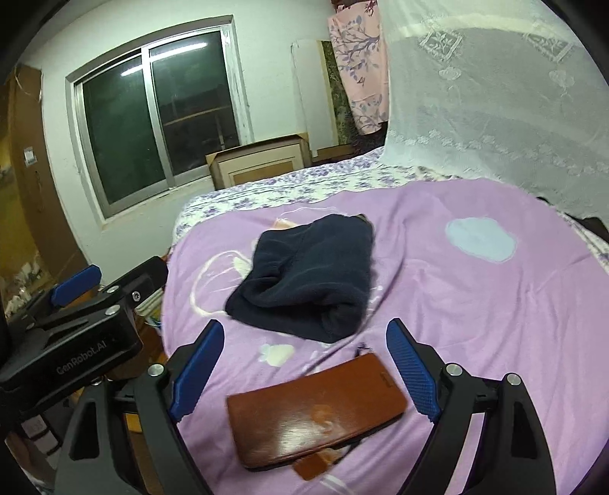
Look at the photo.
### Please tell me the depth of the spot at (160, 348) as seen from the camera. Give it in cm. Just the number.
66.5

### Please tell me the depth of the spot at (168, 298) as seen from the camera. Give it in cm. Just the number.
37.0

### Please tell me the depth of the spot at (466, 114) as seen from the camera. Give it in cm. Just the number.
56.3

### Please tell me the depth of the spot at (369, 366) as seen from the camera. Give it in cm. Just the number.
20.3

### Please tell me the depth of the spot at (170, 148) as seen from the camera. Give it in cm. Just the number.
119.0

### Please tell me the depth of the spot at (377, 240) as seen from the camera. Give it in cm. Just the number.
39.4

